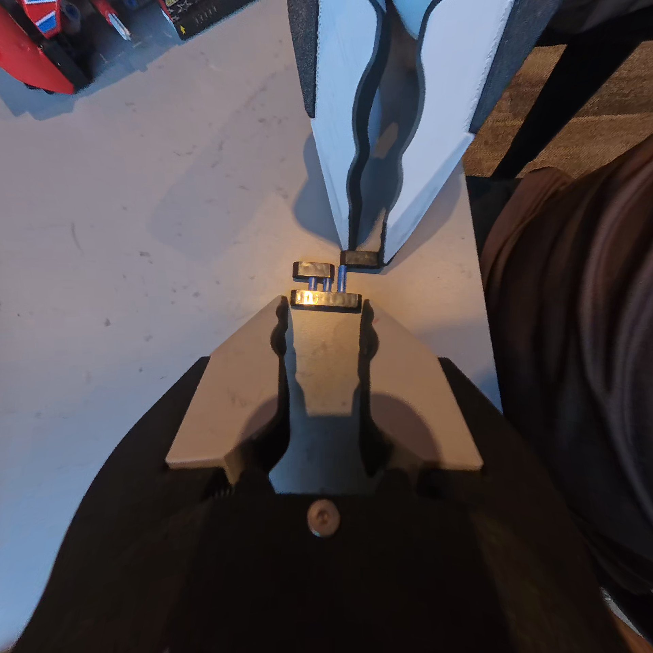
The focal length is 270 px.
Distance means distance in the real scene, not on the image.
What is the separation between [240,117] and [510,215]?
24.0 cm

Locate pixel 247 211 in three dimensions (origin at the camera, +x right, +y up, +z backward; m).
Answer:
(-0.047, 0.068, -0.162)

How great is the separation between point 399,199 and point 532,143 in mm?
355

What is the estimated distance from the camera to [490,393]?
0.15 metres

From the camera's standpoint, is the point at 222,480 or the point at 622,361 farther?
the point at 622,361

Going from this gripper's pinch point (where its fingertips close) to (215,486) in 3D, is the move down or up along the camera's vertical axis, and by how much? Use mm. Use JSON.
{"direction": "down", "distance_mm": 50}

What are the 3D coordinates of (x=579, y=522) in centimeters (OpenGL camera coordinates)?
(19.5, -15.1, -21.1)

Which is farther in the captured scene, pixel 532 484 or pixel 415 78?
pixel 415 78

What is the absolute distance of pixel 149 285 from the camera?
0.15 m

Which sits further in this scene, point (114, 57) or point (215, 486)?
point (114, 57)

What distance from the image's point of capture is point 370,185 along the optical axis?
0.541 feet

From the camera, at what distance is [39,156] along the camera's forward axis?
6.39 inches

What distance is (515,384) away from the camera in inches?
8.22

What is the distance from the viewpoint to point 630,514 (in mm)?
166

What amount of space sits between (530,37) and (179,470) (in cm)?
15.7

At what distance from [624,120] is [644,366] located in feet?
4.56

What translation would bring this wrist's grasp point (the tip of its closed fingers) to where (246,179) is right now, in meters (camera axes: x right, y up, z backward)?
(-0.047, 0.073, -0.012)

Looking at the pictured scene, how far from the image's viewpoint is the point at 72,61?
0.512 feet

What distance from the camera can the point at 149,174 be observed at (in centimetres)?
16.3

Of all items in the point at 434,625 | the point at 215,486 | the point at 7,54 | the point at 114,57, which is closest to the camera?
the point at 434,625

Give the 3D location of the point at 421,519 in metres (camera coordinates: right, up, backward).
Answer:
(0.017, -0.035, -0.049)

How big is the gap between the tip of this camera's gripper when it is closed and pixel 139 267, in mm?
108

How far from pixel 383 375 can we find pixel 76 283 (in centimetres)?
17.6

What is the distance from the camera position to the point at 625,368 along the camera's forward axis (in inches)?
5.81

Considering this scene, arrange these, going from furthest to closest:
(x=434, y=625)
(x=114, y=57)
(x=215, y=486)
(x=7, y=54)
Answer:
(x=114, y=57) → (x=7, y=54) → (x=215, y=486) → (x=434, y=625)

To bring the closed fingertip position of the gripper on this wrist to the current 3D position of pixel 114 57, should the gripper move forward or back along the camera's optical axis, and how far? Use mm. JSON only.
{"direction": "forward", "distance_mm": 19}

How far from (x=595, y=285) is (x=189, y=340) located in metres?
0.24
